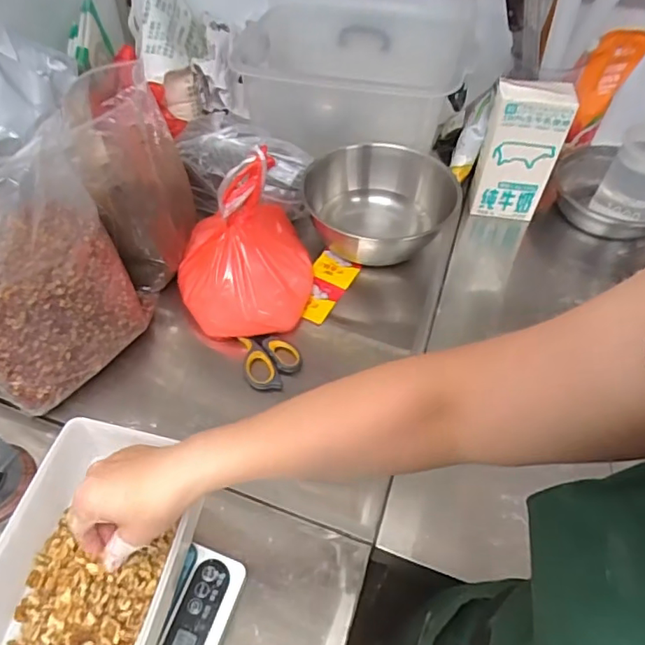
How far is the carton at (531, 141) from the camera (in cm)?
78.1
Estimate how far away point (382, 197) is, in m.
0.75
